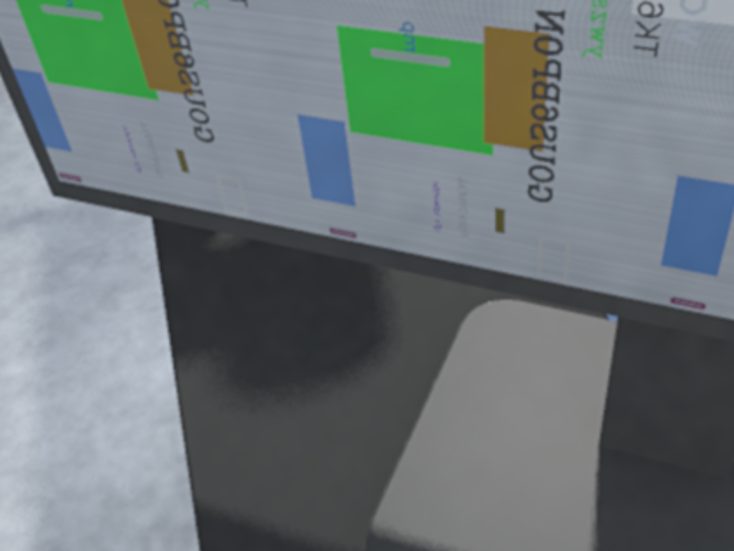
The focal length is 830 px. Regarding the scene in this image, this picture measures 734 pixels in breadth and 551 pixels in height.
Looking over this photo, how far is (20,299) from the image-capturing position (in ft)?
5.79

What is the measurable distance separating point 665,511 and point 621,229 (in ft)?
0.45

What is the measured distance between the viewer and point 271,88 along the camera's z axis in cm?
29.0

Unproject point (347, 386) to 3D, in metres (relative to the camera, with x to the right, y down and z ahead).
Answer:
(-0.009, 0.055, 0.417)

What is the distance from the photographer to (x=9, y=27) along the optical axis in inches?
12.70

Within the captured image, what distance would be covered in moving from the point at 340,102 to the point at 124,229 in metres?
1.71

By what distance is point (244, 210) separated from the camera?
1.109ft

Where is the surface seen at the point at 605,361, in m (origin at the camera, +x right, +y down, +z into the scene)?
(0.116, 0.042, 0.398)

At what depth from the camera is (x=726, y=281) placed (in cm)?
26.6

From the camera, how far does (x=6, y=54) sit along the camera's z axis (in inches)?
13.17

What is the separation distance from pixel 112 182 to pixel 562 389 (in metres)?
0.22

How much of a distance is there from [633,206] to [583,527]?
0.475ft

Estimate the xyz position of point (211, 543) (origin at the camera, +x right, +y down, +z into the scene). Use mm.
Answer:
(-66, 114, 361)

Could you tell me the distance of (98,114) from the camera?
33.5 cm

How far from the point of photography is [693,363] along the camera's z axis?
1.015ft

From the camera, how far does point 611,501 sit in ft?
1.12
